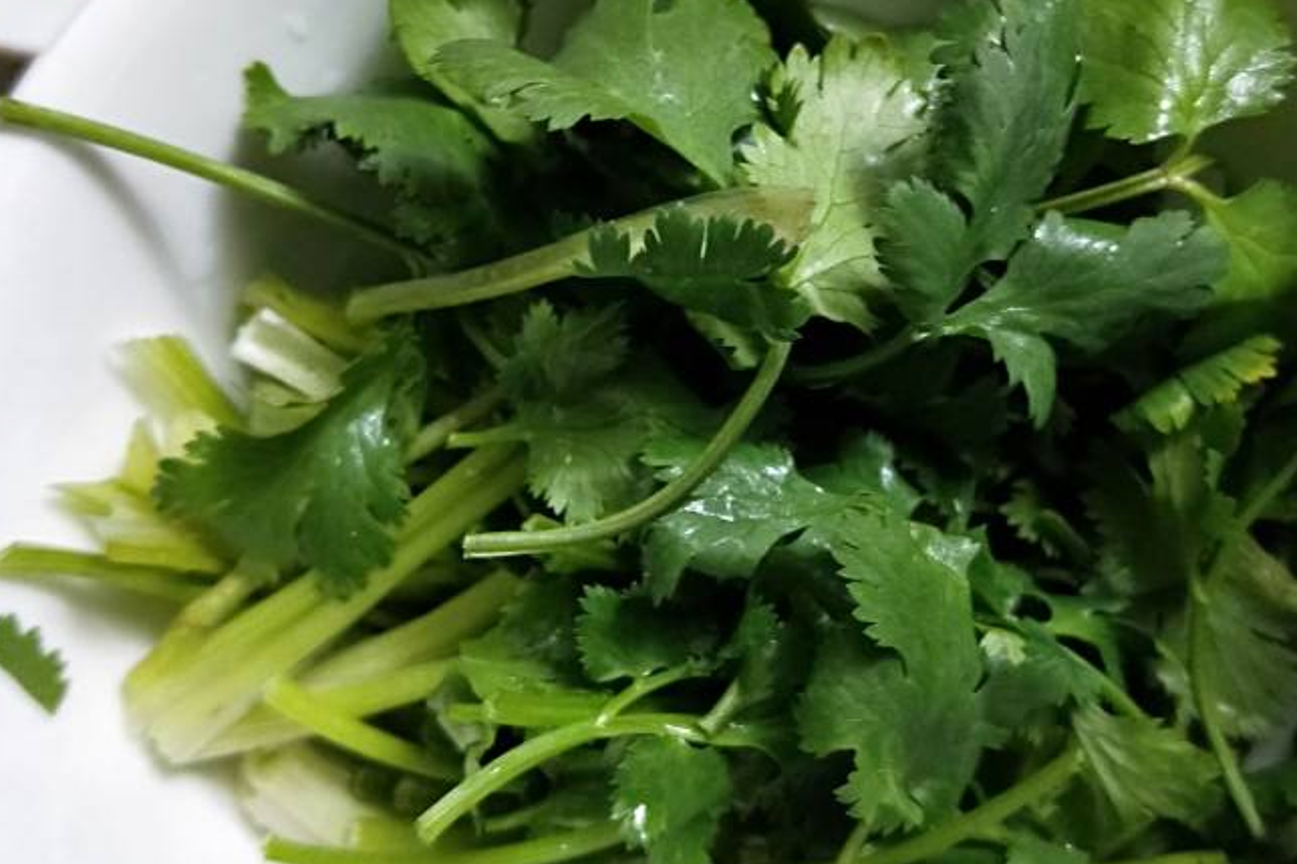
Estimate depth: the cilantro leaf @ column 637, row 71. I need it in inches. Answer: The cilantro leaf @ column 637, row 71 has a depth from the camera of 10.7 inches.
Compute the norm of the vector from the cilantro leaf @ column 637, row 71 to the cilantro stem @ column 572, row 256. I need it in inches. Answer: The segment joining the cilantro leaf @ column 637, row 71 and the cilantro stem @ column 572, row 256 has a length of 0.7 inches.
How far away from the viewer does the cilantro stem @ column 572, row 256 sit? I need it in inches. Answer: From the viewpoint of this photo, the cilantro stem @ column 572, row 256 is 10.7 inches away.
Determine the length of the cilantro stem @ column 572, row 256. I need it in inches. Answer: The actual length of the cilantro stem @ column 572, row 256 is close to 1.8 inches.
